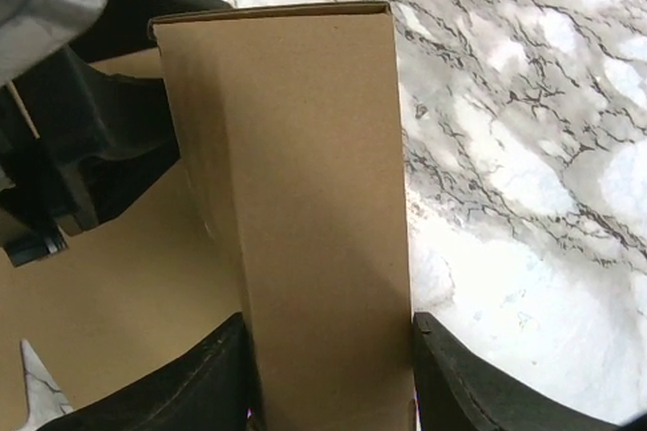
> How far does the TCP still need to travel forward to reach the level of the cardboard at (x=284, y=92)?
about 0.029 metres
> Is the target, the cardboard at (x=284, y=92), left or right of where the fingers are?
left
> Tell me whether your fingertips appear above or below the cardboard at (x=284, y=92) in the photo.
below
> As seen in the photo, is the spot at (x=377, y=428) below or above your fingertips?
below
